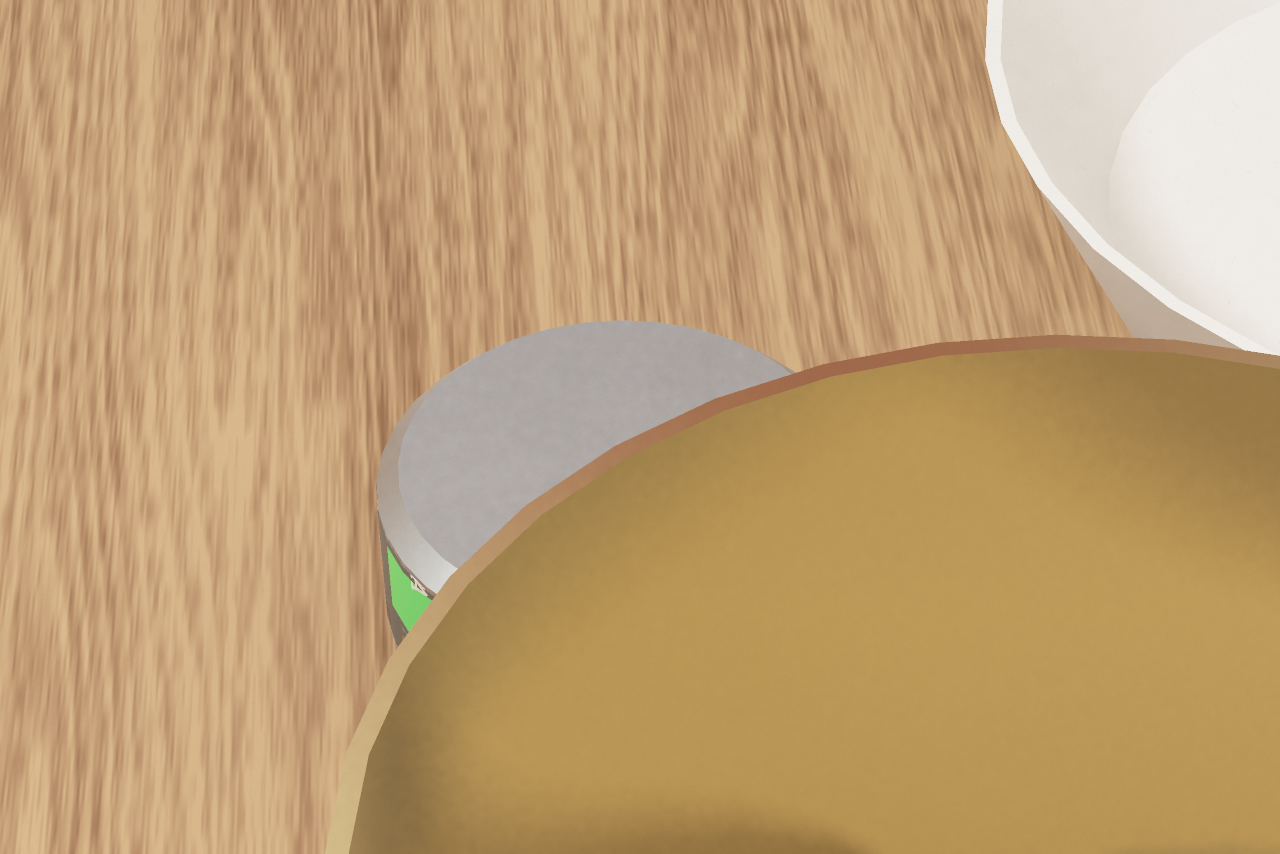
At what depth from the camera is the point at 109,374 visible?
69.4 centimetres

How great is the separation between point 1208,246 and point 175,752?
0.236 m

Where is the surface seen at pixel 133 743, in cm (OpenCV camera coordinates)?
(-8.9, 5.5, 61.8)

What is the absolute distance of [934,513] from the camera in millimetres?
533

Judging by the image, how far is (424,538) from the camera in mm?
605

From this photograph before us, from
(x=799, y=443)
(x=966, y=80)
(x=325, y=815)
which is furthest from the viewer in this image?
(x=966, y=80)

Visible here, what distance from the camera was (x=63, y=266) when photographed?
72.0 cm

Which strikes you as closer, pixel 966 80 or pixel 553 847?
pixel 553 847

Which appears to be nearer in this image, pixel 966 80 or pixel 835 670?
pixel 835 670

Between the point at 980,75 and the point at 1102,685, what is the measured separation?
23.8cm

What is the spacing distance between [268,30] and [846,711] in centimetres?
28.7

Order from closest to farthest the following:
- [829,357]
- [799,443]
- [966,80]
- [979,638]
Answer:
[799,443] < [979,638] < [829,357] < [966,80]

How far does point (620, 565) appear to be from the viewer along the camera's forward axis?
20.06 inches

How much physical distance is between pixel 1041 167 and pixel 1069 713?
0.140 metres

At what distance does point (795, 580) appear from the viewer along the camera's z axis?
0.533m

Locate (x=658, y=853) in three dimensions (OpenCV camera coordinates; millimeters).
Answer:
(3, 67, 552)

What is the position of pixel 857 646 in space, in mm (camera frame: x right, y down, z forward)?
(34, 34, 547)

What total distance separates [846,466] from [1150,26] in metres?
0.260

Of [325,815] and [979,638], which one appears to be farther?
[325,815]

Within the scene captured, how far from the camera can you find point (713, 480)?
0.512 meters

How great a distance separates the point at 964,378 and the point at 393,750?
107 mm

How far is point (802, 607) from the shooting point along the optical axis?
53.7 centimetres

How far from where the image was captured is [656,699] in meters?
0.532
